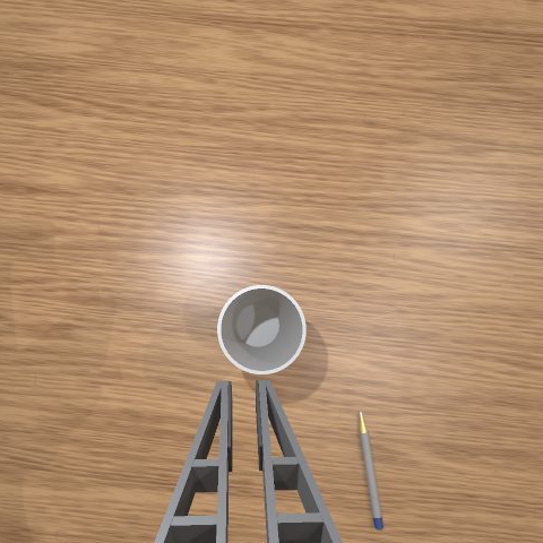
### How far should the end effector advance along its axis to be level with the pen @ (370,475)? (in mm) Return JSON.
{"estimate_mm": 176}

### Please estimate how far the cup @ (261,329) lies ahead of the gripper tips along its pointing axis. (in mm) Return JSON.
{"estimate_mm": 272}

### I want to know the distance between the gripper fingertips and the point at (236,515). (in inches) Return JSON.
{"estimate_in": 15.2}

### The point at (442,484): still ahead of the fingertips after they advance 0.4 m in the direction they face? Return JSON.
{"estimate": false}

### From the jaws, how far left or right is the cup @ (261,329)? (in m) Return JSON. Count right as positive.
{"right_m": 0.025}

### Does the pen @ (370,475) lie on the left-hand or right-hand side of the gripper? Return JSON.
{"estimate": "right"}

